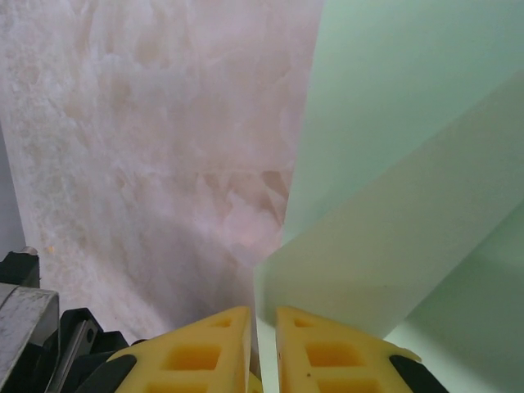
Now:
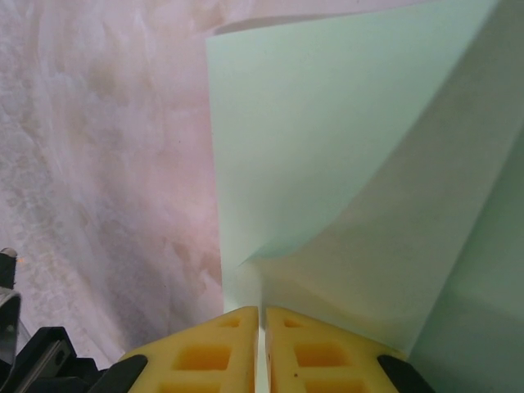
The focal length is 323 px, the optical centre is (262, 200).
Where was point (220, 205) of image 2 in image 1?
[249, 128]
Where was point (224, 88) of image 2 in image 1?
[254, 31]
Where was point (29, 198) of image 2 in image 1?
[66, 181]
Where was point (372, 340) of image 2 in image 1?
on the gripper
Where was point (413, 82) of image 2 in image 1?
out of view
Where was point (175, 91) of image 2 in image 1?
[213, 43]
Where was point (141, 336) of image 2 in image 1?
[172, 281]
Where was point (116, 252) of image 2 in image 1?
[153, 204]
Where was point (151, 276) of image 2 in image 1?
[185, 216]
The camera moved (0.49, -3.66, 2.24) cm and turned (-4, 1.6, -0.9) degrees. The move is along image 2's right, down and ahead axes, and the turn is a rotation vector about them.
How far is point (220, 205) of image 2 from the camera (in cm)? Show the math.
Same point in image 1: (249, 128)
Lens distortion: small
With the camera's turn undone = (249, 128) rotated by (4, -1.6, 0.9) degrees = (241, 104)
Shift in y = 104 - 205 = -101 px
Pixels from centre = 104 - 200 = -96 px
Depth = (focal length × move down - pixels from centre × move ahead) / shift = (323 × (-3.66) - (-96) × 2.24) / (-101) = (-1182.18 - (-215.04)) / (-101) = -967.14 / (-101) = 9.6 cm
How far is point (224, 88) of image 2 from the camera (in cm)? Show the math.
Same point in image 1: (254, 31)
Lens distortion: small
With the camera's turn undone = (254, 31) rotated by (4, -1.6, 0.9) degrees = (247, 1)
Shift in y = 1 - 88 = -87 px
Pixels from centre = 1 - 200 = -199 px
Depth = (focal length × move down - pixels from centre × move ahead) / shift = (323 × (-3.66) - (-199) × 2.24) / (-87) = (-1182.18 - (-445.76)) / (-87) = -736.42 / (-87) = 8.5 cm
